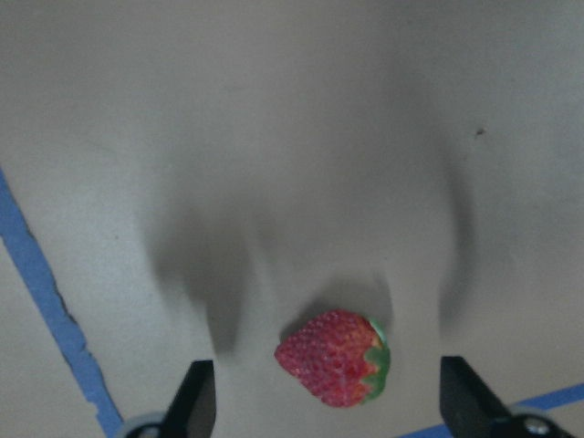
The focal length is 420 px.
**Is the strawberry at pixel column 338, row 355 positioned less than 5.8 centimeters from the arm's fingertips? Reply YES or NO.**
YES.

